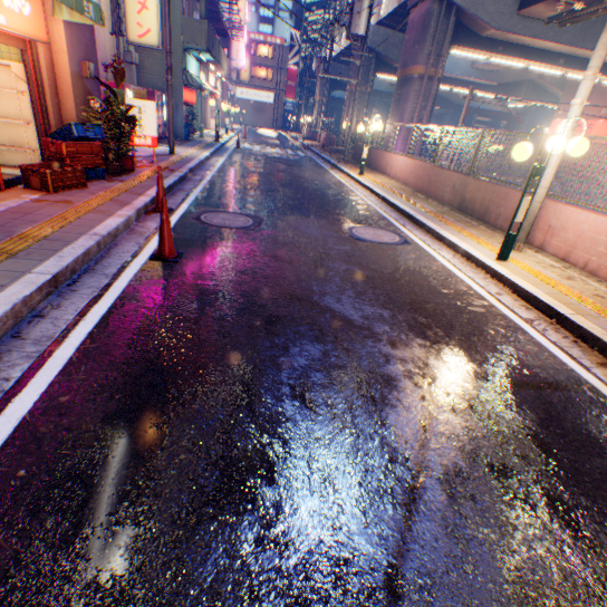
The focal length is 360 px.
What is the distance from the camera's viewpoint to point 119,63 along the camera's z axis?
28.5ft

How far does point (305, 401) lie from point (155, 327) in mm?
1714

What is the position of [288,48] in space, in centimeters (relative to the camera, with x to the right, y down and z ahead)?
(-237, -4023, 5744)

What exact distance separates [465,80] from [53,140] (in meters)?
35.8

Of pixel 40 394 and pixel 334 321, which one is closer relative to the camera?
pixel 40 394

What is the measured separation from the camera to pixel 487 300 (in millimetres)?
5387

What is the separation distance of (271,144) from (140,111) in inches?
842

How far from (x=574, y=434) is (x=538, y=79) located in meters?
40.4

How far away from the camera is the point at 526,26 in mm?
17943

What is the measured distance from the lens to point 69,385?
2697mm

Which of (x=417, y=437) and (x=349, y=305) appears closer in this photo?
(x=417, y=437)

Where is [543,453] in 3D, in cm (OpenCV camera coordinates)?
(186, 116, 272)

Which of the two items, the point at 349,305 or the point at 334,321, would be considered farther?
the point at 349,305

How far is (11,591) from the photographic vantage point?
1.55m

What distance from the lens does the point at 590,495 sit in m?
2.42

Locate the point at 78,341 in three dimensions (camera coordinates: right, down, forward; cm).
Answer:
(-200, 35, 318)

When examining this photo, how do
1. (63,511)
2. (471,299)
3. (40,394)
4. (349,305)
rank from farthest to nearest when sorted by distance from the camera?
(471,299) > (349,305) > (40,394) > (63,511)

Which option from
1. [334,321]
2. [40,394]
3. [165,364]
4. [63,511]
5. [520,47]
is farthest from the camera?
[520,47]

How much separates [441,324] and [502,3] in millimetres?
21043

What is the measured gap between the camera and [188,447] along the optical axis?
2.34 meters

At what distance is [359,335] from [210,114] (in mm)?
32810

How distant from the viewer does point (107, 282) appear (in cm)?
423

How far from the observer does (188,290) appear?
4350mm
